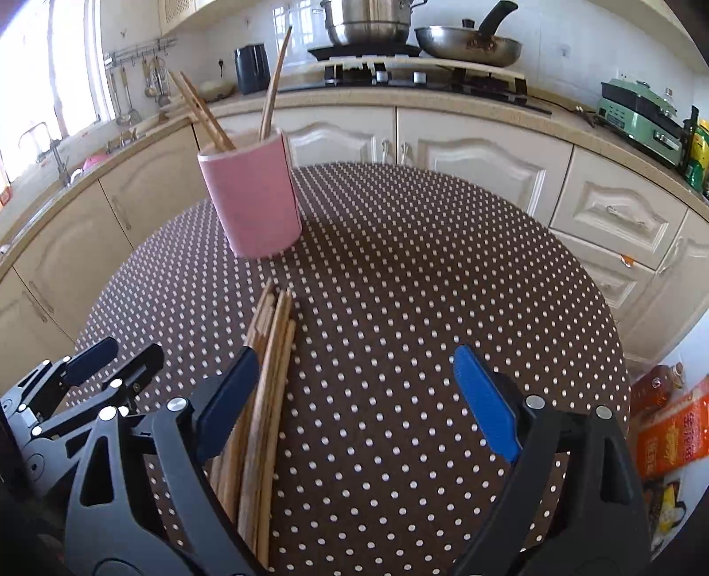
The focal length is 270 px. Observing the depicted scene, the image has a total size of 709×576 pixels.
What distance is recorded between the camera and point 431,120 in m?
0.51

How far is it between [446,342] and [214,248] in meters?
0.25

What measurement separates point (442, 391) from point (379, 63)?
831 millimetres

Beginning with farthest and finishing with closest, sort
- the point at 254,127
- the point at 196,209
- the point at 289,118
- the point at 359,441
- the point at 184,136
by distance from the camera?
the point at 184,136 → the point at 254,127 → the point at 289,118 → the point at 196,209 → the point at 359,441

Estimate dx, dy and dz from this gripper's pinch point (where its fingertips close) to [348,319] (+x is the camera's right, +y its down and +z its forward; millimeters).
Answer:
(-8, -2, 72)

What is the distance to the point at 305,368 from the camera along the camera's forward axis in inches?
6.84

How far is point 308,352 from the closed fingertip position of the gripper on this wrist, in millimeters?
66

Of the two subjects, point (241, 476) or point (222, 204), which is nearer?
point (241, 476)

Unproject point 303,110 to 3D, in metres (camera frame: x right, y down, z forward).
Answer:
(-0.140, -0.429, 0.624)

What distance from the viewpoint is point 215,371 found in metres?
0.17

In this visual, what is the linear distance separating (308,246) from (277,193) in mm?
62

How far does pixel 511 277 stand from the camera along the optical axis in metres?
0.22

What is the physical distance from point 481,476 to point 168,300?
29.5 centimetres

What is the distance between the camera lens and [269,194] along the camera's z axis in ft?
0.73

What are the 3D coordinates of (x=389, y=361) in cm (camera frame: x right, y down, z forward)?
(2.2, 5.9, 17.4)

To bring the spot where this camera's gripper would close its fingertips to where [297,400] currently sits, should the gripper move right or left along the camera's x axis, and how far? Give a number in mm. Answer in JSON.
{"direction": "left", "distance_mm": 39}

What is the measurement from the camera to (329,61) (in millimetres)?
612

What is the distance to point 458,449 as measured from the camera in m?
0.13

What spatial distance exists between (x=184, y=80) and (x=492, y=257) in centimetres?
36.3

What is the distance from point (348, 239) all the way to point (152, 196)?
3.037ft

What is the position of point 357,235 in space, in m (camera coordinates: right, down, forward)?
(0.001, -0.038, 0.273)

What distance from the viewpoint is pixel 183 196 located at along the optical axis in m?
0.90

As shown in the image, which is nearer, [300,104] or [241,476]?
[241,476]

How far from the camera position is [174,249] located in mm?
284

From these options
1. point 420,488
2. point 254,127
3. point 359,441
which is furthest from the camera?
point 254,127

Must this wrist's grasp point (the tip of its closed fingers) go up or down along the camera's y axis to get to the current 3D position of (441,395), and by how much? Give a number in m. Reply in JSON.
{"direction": "down", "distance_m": 0.040}
